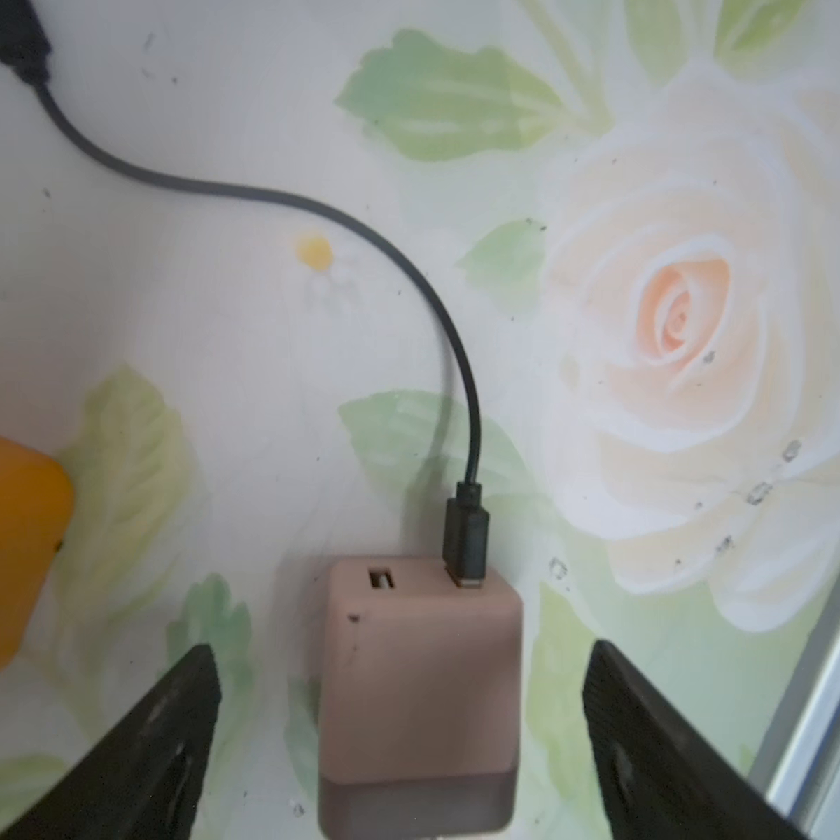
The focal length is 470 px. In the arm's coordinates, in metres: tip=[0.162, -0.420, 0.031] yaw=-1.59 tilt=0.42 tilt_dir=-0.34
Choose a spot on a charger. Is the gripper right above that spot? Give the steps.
Charger: at (420, 726)
Where the gripper would land: (407, 673)
Offset right in the picture: about 0.002 m
Offset up in the picture: about -0.005 m
Picture right, in the arm's axes = (cos(yaw), sin(yaw)) = (cos(-1.59), sin(-1.59)) = (-0.019, -1.000)
Picture up, in the arm's axes = (-sin(yaw), cos(yaw)) = (1.000, -0.019)
Move = offset right * picture right + offset up * picture up = 0.002 * (-0.019, -1.000) + (-0.005) * (1.000, -0.019) = (-0.005, -0.002) m
Target = tip + move = (0.162, -0.420) + (-0.005, -0.002) = (0.157, -0.422) m
Length of the move = sqrt((-0.005)^2 + (-0.002)^2) = 0.005 m
Lined up (within 0.02 m)? 0.005 < 0.02, so yes
